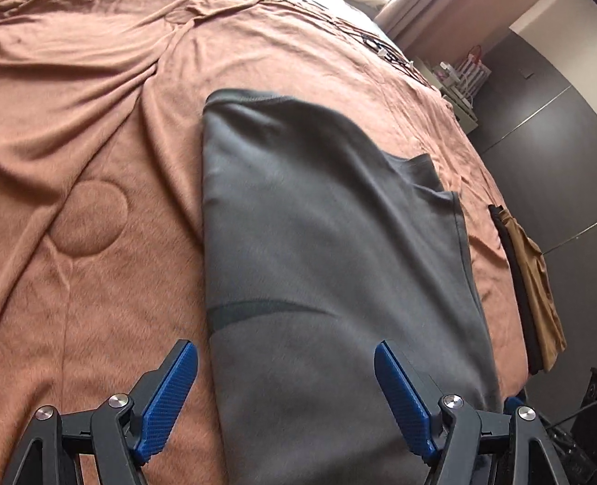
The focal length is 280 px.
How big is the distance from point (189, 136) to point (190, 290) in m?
0.127

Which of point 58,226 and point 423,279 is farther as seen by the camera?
point 423,279

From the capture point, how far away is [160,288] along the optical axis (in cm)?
14.4

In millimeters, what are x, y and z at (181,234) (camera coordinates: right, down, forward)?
(-72, -6, 166)

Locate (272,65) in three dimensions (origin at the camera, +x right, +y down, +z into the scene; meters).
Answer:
(-0.034, -0.255, 0.349)

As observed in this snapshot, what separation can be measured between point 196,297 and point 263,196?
7.8 cm

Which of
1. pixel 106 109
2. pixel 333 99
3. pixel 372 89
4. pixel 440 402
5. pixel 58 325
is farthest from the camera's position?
pixel 372 89

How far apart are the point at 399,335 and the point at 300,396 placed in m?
0.087

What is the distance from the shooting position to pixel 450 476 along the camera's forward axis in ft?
0.131

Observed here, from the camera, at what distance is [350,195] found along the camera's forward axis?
0.221 meters

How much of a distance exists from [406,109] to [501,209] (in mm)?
306

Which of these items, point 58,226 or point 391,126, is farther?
point 391,126

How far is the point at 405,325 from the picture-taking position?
0.190 m

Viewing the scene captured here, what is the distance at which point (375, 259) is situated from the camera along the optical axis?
203 mm

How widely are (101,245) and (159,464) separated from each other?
125mm

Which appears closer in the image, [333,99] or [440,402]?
[440,402]

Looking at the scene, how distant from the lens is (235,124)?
20.9cm

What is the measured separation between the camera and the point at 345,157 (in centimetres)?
22.7

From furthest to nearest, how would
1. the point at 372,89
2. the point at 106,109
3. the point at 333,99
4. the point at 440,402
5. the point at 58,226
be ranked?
the point at 372,89
the point at 333,99
the point at 106,109
the point at 58,226
the point at 440,402

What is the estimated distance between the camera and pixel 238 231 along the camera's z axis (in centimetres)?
16.6

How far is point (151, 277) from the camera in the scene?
5.68 inches

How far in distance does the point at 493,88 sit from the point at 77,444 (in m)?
2.081

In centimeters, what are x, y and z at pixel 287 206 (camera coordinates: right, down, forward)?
(-0.7, -2.4, 19.0)
